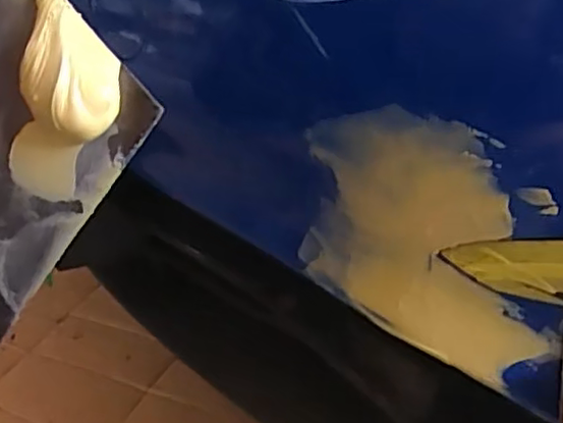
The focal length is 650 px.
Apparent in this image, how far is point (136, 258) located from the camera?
508mm

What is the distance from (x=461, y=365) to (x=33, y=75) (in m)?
0.201

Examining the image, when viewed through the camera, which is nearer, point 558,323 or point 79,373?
point 558,323

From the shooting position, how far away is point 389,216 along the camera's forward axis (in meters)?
0.263

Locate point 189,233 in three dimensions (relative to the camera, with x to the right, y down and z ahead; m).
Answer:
(-0.056, 0.014, 0.398)

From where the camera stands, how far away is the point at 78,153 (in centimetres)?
23.0

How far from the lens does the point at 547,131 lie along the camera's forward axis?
0.860ft

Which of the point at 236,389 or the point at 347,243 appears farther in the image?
the point at 236,389

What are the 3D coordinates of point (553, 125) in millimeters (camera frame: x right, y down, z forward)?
(105, -33, 260)

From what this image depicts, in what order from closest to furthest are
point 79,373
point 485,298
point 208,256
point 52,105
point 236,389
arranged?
1. point 52,105
2. point 485,298
3. point 208,256
4. point 236,389
5. point 79,373

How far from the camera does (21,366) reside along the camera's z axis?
88.1cm

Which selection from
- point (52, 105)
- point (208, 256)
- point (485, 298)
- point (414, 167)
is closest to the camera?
point (52, 105)

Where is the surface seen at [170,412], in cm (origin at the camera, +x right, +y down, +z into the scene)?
(-13.9, 25.1, 81.6)

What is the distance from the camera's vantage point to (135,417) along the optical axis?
80.5 cm

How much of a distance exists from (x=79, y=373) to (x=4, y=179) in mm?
690

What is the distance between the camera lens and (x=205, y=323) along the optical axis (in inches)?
18.74

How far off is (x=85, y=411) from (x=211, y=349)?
1.361 ft

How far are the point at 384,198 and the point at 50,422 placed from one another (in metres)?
0.678

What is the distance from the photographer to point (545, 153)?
0.267 meters

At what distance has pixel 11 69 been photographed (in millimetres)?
226

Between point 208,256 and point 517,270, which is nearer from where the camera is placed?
point 517,270

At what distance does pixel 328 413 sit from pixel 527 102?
0.739 ft

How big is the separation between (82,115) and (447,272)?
153mm
